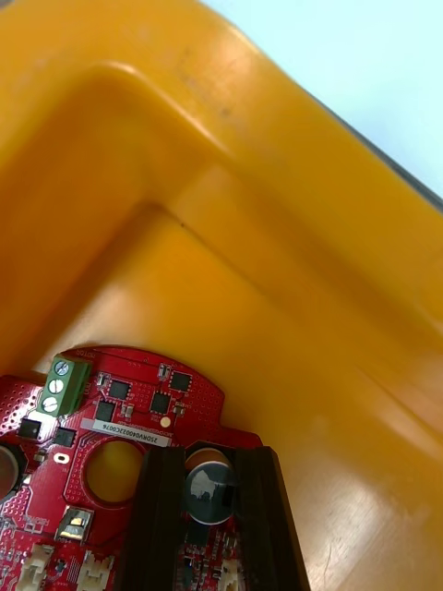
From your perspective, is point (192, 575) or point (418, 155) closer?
point (192, 575)

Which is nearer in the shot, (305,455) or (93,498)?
(93,498)

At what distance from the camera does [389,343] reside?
3.07 inches

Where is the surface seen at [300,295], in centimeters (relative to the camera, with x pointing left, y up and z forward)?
(-2.3, -0.2, 9.4)

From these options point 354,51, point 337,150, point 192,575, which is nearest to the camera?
point 337,150

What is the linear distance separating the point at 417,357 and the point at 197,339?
66mm

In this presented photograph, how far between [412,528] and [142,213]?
144 millimetres

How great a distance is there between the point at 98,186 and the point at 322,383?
3.70 inches

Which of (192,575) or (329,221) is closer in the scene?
(329,221)

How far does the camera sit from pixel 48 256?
86 millimetres

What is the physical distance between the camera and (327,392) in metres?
0.124

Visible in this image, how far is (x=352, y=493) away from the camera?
4.89 inches

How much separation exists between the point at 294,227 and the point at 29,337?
0.089 m

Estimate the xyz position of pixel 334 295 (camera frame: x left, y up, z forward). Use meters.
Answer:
(-0.025, -0.002, 0.076)

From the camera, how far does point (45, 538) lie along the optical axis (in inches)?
3.78

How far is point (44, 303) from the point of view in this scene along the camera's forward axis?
0.105 m

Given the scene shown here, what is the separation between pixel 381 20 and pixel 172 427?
14.9 cm

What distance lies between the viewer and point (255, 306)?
0.121 m

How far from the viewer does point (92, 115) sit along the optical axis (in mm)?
60

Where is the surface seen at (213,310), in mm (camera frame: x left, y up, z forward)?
(0, -8, 120)

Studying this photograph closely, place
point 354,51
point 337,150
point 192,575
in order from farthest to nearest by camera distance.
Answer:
point 354,51
point 192,575
point 337,150

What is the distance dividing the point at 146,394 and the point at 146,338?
0.065 feet

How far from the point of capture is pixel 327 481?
123 millimetres
